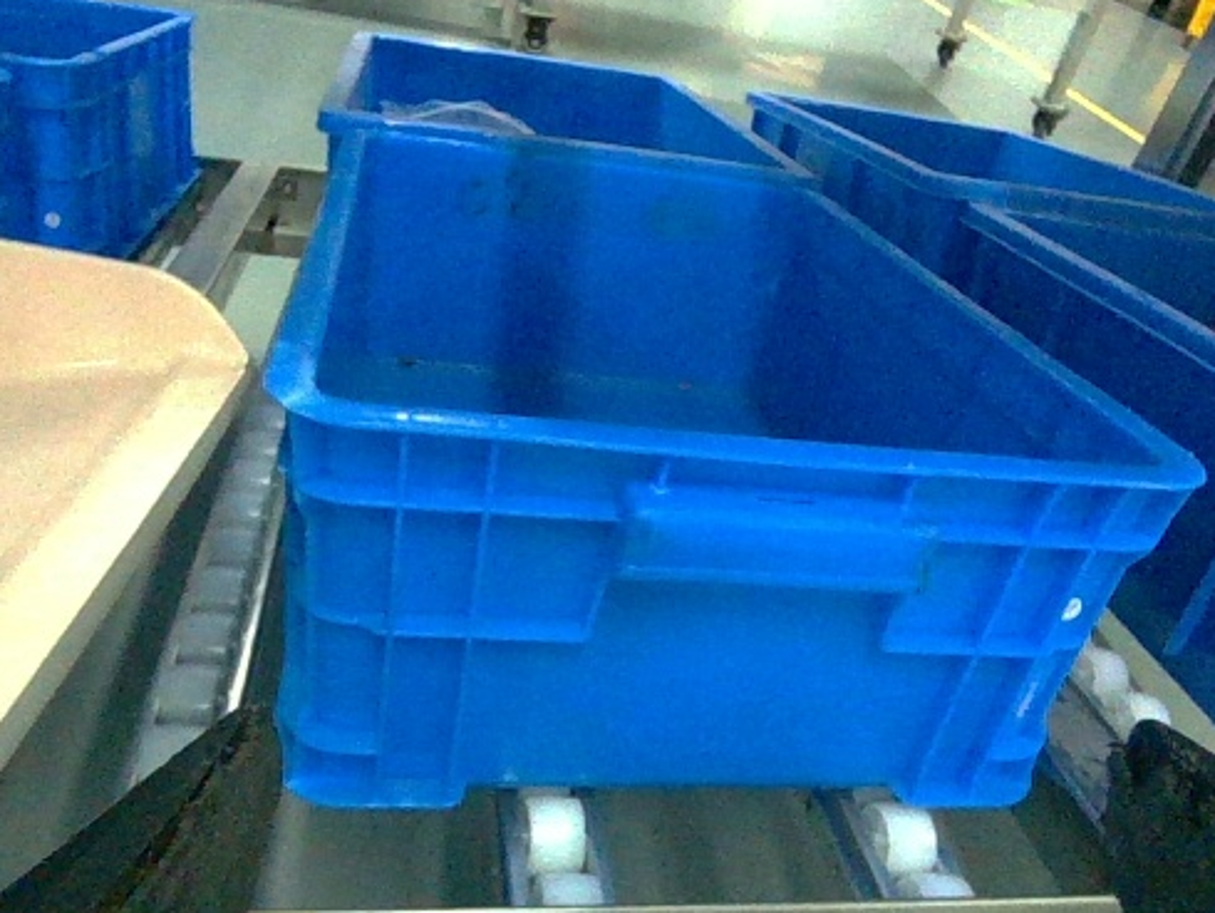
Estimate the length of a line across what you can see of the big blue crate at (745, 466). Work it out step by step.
Actual span ≈ 32.2 cm
Opposite edges: (289, 469), (1196, 465)
Span in pixels = √((1196 - 289)² + (469 - 465)²) = 907 px
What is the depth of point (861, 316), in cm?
61.2
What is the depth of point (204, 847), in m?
0.08
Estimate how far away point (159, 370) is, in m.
0.30
